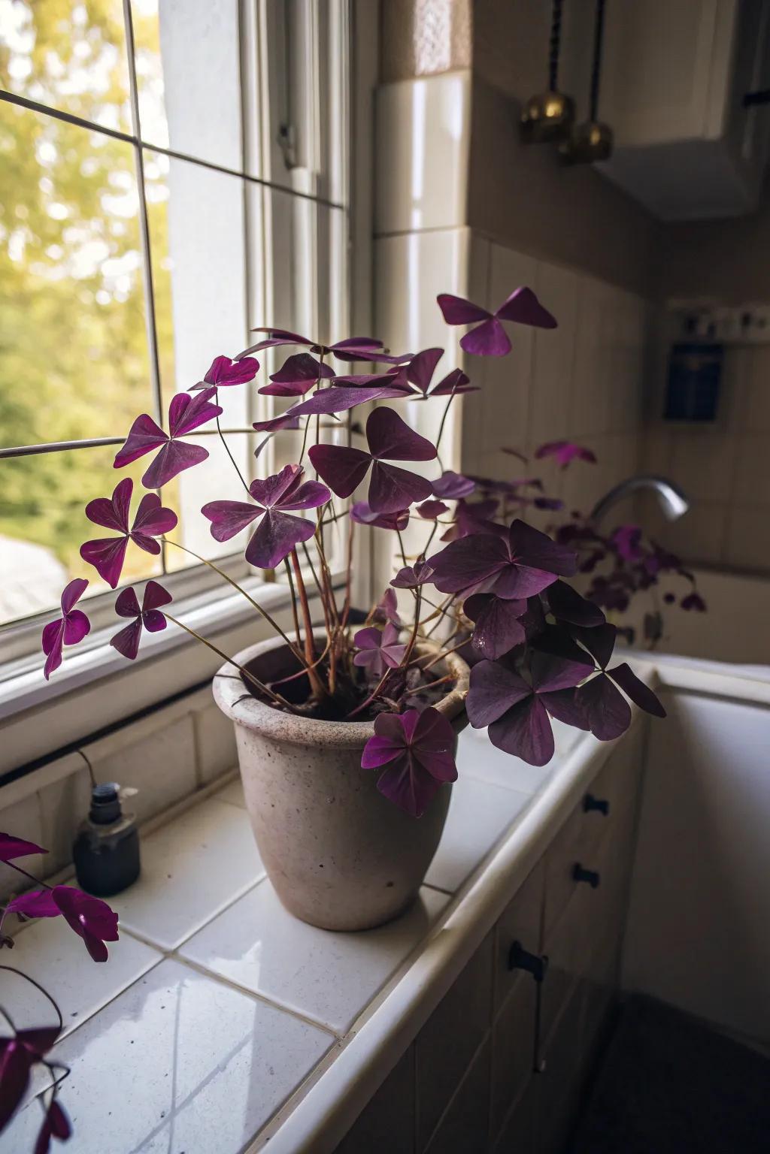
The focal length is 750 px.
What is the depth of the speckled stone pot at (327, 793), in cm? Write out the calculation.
Opposite edges: (292, 648), (294, 916)
Physical size ≈ 21.1 cm
Size in pixels = √((294 - 292)² + (916 - 648)²) = 268 px
Distance from the camera = focal length · physical size / size in pixels = 750 · 21.1 / 268 = 59.0 cm
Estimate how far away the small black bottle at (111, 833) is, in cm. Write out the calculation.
Opposite edges: (100, 784), (109, 898)
Physical size ≈ 10.3 cm
Size in pixels = √((109 - 100)² + (898 - 784)²) = 114 px
Distance from the camera = focal length · physical size / size in pixels = 750 · 10.3 / 114 = 67.8 cm
